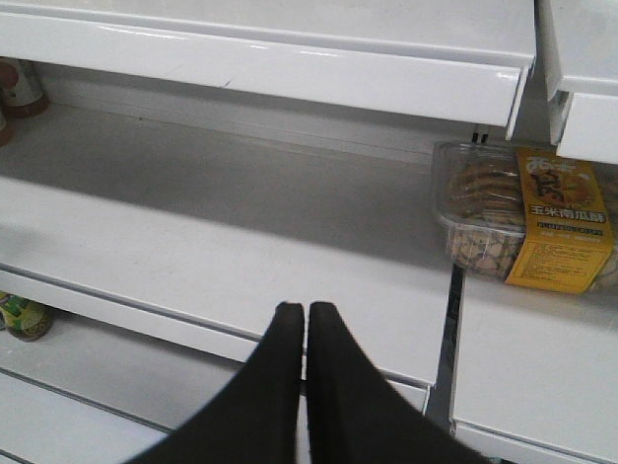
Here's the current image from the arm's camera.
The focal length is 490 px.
Are the camera and the yellow label seen at x=559, y=232 separated by more than 60 cm?
No.
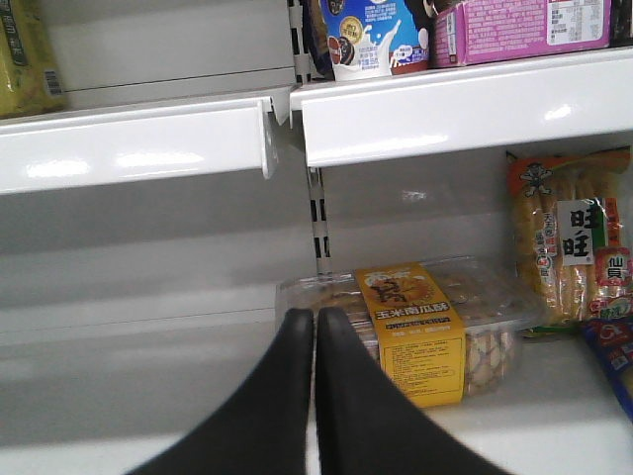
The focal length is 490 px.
Are the camera and the snack bag seen at x=574, y=248 separated by more than 21 cm?
Yes.
